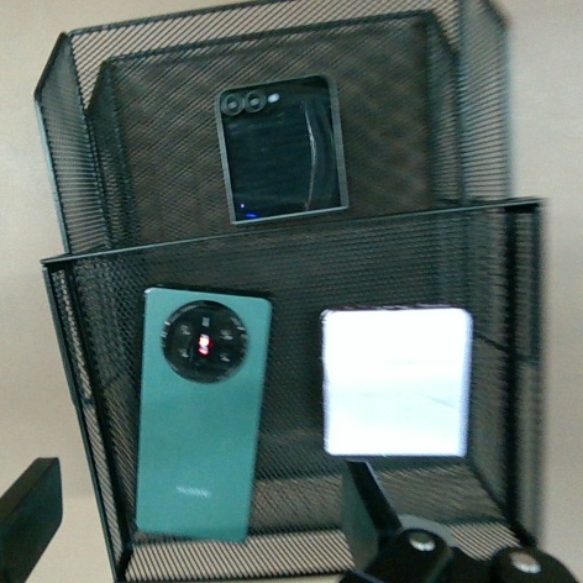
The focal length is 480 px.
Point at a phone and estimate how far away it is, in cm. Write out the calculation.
Location: (395, 363)
Opposite edges: (324, 381), (468, 381)
Apparent size = 468 − 324 = 144 px
Physical size ≈ 7.6 cm
Depth = focal length × physical size / apparent size = 480 × 7.6 / 144 = 25.3 cm
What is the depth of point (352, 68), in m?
0.353
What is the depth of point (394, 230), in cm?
37.7
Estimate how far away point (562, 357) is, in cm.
38.8
